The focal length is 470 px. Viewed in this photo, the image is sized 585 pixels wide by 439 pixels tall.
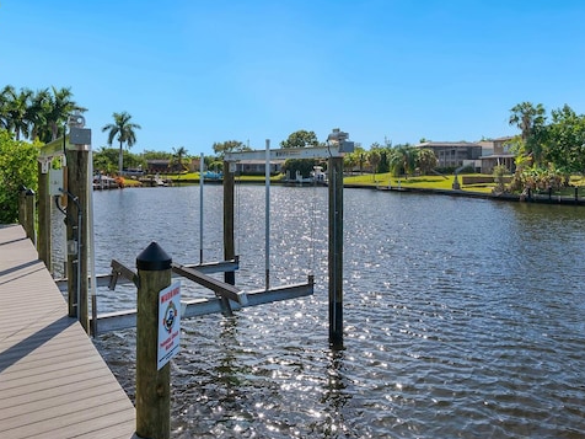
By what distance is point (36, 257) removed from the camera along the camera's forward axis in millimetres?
9890

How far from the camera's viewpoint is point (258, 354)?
8.69 metres

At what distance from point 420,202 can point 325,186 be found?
27215mm

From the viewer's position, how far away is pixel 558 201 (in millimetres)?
40460

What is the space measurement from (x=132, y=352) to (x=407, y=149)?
75.3 meters

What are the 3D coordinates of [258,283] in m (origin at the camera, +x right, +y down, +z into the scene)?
(-1.00, 1.83, 13.75)

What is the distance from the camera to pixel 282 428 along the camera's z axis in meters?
6.40

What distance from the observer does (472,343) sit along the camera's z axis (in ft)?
31.3

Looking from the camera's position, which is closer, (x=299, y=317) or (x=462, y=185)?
(x=299, y=317)

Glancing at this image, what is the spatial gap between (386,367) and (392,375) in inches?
12.5

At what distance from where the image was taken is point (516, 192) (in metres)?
44.7

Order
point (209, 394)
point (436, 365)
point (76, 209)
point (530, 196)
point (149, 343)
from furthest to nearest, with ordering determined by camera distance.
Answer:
point (530, 196) → point (436, 365) → point (209, 394) → point (76, 209) → point (149, 343)

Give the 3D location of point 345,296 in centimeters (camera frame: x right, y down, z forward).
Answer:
(139, 202, 1268)

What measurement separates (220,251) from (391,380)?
12663mm

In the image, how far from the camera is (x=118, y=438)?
373cm

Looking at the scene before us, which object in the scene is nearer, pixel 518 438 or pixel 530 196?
pixel 518 438

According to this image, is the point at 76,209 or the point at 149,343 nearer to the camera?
the point at 149,343

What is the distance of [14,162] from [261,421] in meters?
14.6

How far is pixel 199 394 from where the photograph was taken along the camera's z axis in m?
7.17

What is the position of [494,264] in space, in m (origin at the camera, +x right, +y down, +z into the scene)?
(6.94, 1.53, 16.83)

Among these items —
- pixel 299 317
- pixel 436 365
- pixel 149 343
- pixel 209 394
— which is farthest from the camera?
pixel 299 317

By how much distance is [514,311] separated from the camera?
11598 millimetres

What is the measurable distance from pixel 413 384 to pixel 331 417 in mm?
1734
